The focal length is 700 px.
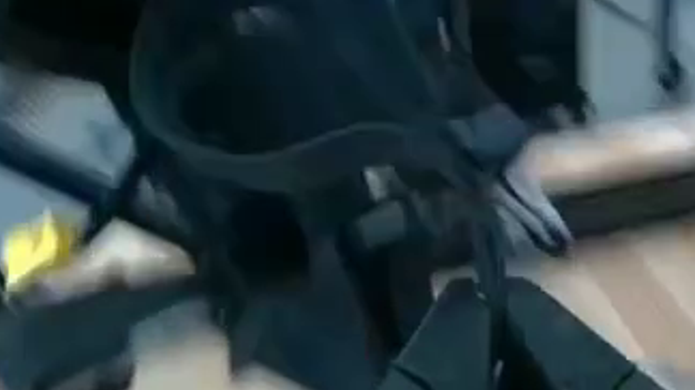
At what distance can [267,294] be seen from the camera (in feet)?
0.67

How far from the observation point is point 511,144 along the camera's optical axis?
316 millimetres

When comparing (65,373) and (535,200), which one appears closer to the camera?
(65,373)

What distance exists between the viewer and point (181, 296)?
0.635 feet

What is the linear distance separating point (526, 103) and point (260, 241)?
82.93 inches

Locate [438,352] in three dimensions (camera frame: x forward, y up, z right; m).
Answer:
(0.076, -0.017, 0.010)

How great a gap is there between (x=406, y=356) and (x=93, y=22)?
162 mm

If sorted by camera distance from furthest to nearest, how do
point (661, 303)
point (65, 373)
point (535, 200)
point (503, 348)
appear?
point (535, 200) → point (661, 303) → point (65, 373) → point (503, 348)

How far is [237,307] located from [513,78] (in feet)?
6.79

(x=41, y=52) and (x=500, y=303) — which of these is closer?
(x=500, y=303)

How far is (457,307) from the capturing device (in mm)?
89

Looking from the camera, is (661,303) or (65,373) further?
(661,303)

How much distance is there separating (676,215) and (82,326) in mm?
506

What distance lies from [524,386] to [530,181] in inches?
22.81

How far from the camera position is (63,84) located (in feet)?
0.69

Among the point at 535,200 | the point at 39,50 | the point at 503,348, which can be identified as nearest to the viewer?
the point at 503,348

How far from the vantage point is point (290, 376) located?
0.724 ft

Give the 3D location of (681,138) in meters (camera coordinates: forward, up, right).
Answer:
(0.662, 0.057, 0.336)

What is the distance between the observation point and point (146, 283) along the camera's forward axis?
18.7cm

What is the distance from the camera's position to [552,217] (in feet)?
1.79

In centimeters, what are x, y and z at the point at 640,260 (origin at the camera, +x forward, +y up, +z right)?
(52.0, -5.1, 23.0)

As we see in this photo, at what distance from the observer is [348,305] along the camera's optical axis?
207 millimetres

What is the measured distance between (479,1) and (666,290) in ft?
5.60
